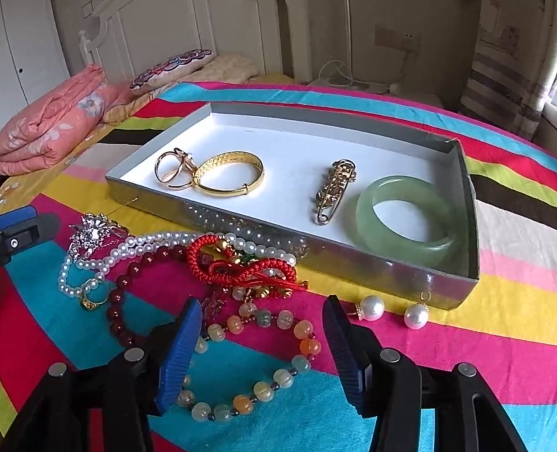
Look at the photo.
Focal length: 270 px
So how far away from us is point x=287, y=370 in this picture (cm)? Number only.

11.9

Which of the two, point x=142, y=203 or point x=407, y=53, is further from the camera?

point x=407, y=53

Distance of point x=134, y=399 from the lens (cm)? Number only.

5.1

